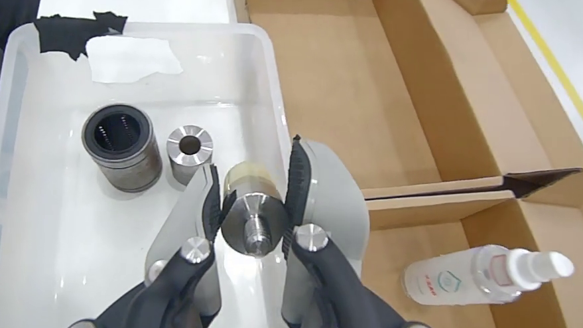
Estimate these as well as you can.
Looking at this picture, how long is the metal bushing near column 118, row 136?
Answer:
Approximately 3.0 inches.
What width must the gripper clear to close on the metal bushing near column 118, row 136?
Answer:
Approximately 1.9 inches.
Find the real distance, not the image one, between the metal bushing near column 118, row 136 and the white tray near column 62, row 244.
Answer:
Approximately 4.1 inches.
